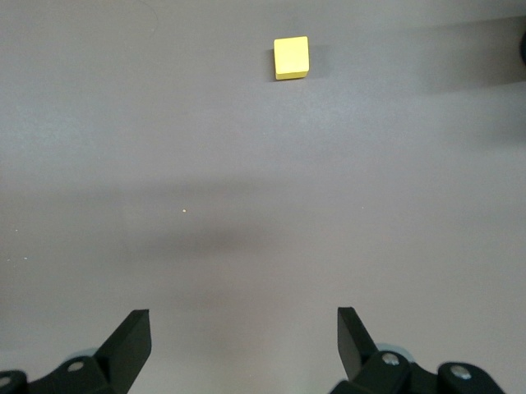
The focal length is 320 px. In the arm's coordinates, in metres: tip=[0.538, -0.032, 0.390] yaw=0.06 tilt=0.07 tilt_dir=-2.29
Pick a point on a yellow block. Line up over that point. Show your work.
Yellow block: at (291, 51)
Spot straight below the gripper: (267, 195)
Error right in the image ≈ 0.040 m
Error up in the image ≈ 0.222 m
Image right, in the arm's axes = (cos(yaw), sin(yaw)) = (cos(0.06), sin(0.06)) = (0.998, 0.060)
Image up, in the arm's axes = (-sin(yaw), cos(yaw)) = (-0.060, 0.998)
Move = error right × image right + error up × image up = 0.040 × (0.998, 0.060) + 0.222 × (-0.060, 0.998) = (0.027, 0.224) m
Goal = tip + move = (0.538, -0.032) + (0.027, 0.224) = (0.565, 0.192) m
Length of the move = √(0.027² + 0.224²) = 0.226 m
Lined up already (within 0.02 m)? 0.226 ≥ 0.02, so no
